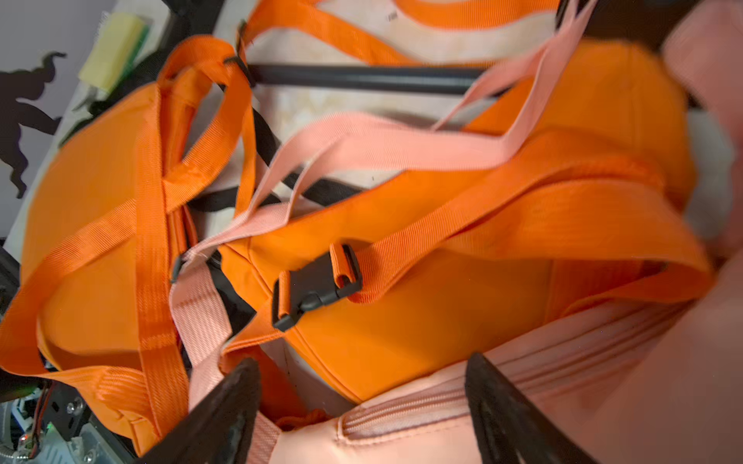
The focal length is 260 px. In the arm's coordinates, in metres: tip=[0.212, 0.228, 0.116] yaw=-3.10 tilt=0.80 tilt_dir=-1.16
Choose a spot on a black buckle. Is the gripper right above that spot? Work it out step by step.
Black buckle: pixel (317, 287)
Going straight down, the gripper lands at: (409, 338)
Offset right in the image ≈ -0.052 m
Offset up in the image ≈ 0.031 m
Image right, in the arm's axes = (cos(yaw), sin(yaw)) = (cos(-3.10), sin(-3.10)) = (-0.999, -0.042)
Image up, in the arm's axes = (-sin(yaw), cos(yaw)) = (0.042, -0.999)
Move = offset right · image right + offset up · image up = -0.052 · (-0.999, -0.042) + 0.031 · (0.042, -0.999) = (0.053, -0.029) m
New position = tip + move = (0.212, 0.228) + (0.053, -0.029) = (0.265, 0.199) m
Distance to move = √(0.053² + (-0.029)²) = 0.060 m
Lined up (within 0.02 m)? 0.060 ≥ 0.02, so no
